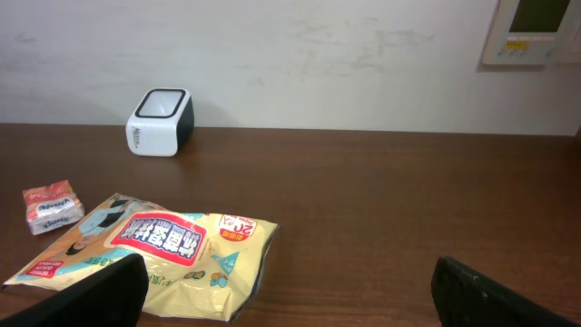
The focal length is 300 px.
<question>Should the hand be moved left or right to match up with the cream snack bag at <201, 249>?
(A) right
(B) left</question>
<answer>B</answer>
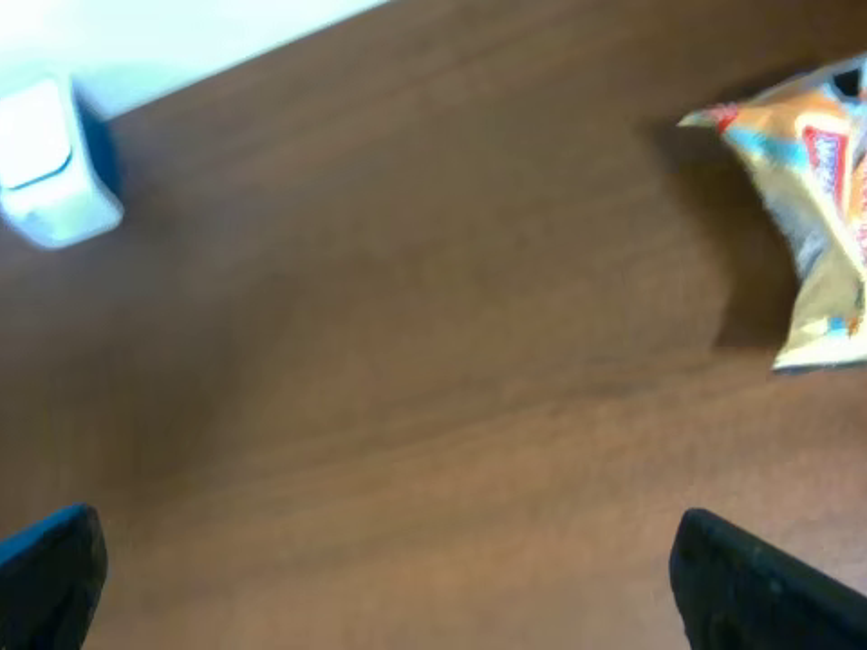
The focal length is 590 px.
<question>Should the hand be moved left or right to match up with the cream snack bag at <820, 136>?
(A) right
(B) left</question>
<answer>A</answer>
